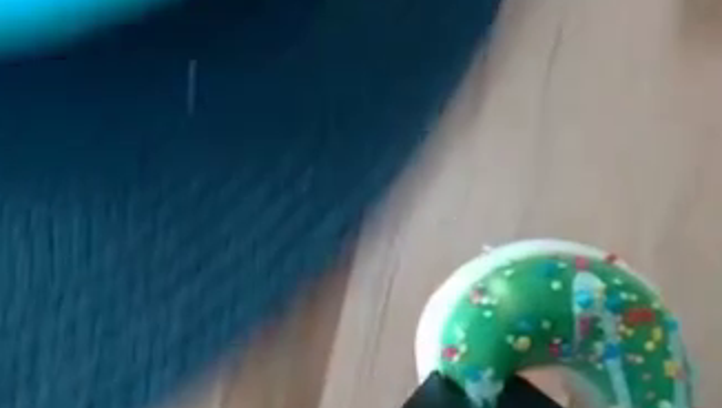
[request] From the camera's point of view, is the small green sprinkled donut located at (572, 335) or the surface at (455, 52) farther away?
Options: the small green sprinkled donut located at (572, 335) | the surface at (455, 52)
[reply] the surface at (455, 52)
